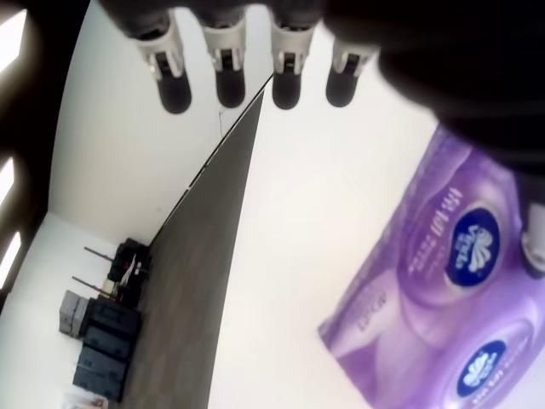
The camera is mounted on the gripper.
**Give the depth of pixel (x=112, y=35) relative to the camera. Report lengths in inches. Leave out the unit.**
111.4

